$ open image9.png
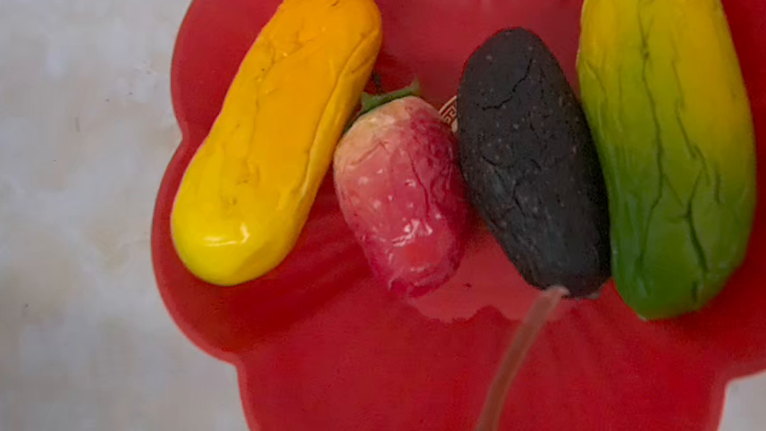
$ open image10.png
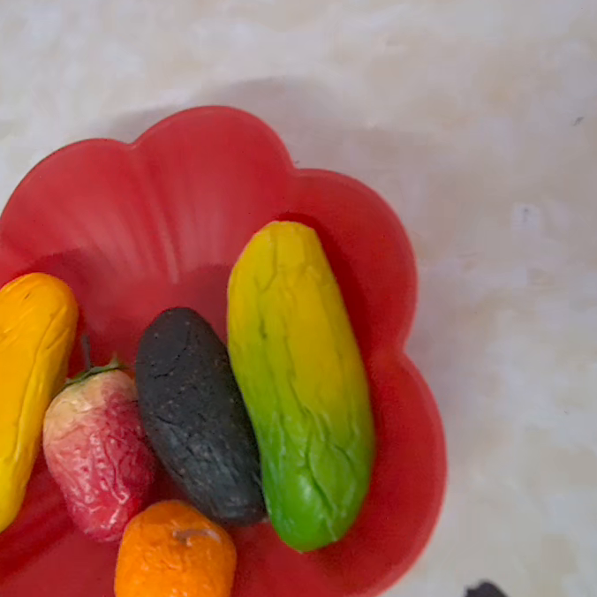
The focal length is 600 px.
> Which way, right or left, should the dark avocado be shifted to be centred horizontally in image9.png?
left
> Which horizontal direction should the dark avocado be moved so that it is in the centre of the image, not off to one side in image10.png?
right
